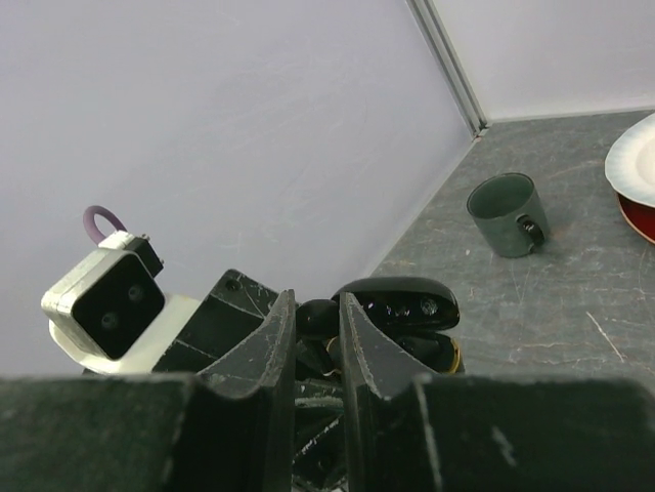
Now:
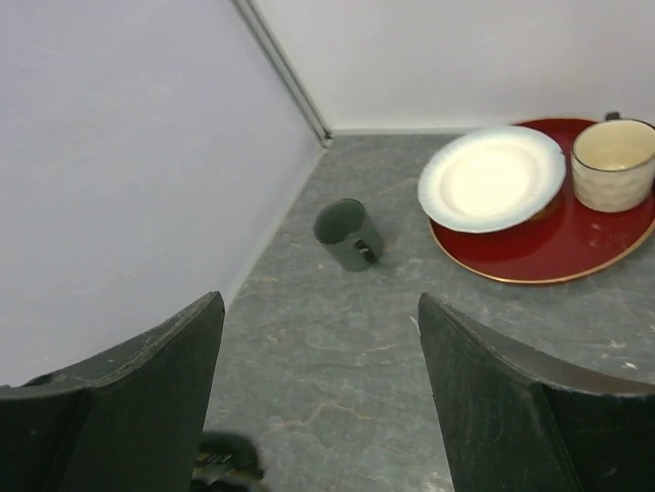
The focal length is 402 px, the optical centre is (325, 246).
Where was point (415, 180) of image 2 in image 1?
[596, 161]
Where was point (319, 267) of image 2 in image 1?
[467, 252]
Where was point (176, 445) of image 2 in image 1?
on the gripper
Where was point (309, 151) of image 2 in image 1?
[460, 140]
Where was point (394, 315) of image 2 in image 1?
[563, 308]
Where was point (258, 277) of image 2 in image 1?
[394, 260]
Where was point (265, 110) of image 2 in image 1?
[419, 92]
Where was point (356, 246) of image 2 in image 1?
[519, 222]
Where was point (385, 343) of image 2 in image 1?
[548, 340]
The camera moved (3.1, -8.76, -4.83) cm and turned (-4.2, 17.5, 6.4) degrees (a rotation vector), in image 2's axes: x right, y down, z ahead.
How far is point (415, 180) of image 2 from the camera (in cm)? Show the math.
Match in image 1: (596, 161)
Lens distortion: small
With the camera's turn undone = (596, 161) rotated by (4.2, -17.5, -6.4) degrees = (437, 123)
Disparity in y = 123 - 180 = -57 px
Pixels from centre = 123 - 246 = -123 px
Depth = (focal length * move down - pixels from centre * move ahead) / disparity = (402 * (-8.76) - (-123) * (-4.83)) / (-57) = (-3521.52 - 594.09) / (-57) = -4115.61 / (-57) = 72.2 cm
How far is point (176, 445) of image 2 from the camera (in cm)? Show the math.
Match in image 1: it moves with the camera, so can't triangulate
Estimated depth: about 10.2 cm
